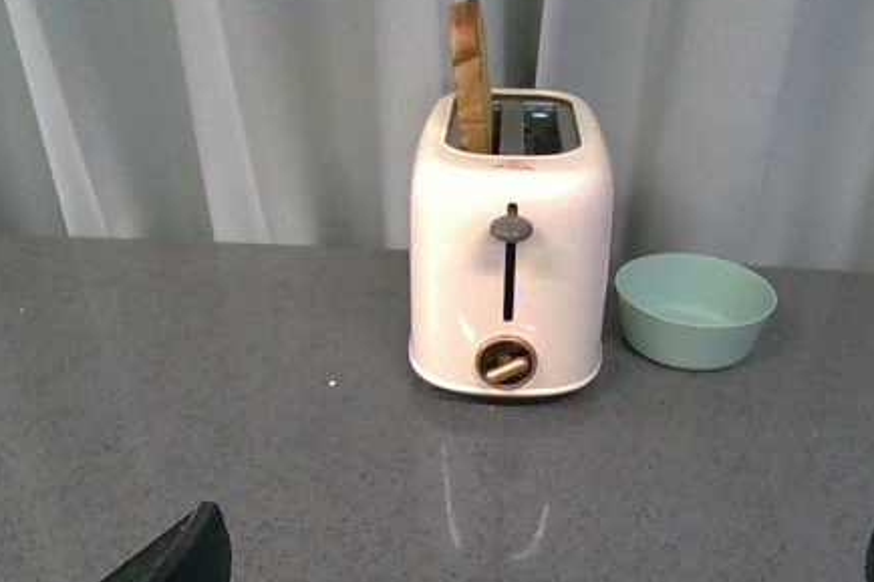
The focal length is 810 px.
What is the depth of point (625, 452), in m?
0.510
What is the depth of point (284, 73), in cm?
69.0
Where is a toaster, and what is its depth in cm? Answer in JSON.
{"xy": [508, 226], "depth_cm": 44.8}
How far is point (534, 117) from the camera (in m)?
0.588
